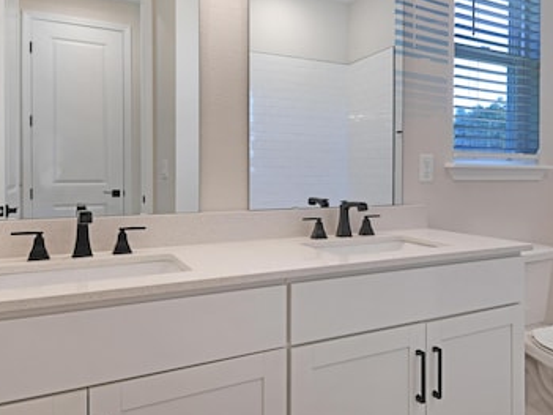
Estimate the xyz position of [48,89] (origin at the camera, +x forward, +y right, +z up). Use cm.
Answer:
(144, -63, 34)

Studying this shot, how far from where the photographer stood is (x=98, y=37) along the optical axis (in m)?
1.47

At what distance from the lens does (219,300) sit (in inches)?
43.1

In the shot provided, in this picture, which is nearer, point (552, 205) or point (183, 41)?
point (183, 41)

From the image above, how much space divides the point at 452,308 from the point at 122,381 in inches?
34.7

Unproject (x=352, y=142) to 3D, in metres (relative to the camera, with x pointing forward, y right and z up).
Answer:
(1.77, 0.29, 0.25)

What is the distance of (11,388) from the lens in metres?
0.96

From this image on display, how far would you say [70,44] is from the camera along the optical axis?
1.45 metres

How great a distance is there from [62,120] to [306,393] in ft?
3.31

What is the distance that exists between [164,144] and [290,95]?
461mm

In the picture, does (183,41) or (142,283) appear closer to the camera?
(142,283)

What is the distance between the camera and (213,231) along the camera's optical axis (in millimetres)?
1586

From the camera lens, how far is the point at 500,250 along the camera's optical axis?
1413mm

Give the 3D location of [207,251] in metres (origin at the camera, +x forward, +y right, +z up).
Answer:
(1.44, -0.19, -0.12)

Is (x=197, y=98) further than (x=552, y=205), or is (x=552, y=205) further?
(x=552, y=205)

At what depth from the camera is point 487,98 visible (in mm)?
2077

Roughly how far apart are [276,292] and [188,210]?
0.54 meters

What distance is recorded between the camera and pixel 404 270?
128 centimetres

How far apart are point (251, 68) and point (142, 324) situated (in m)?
0.94

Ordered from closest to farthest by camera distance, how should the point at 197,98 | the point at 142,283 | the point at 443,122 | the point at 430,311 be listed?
the point at 142,283, the point at 430,311, the point at 197,98, the point at 443,122

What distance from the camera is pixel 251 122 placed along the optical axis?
1.64 meters

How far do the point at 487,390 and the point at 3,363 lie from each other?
1256mm

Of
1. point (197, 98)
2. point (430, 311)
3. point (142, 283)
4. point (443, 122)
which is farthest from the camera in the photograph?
point (443, 122)
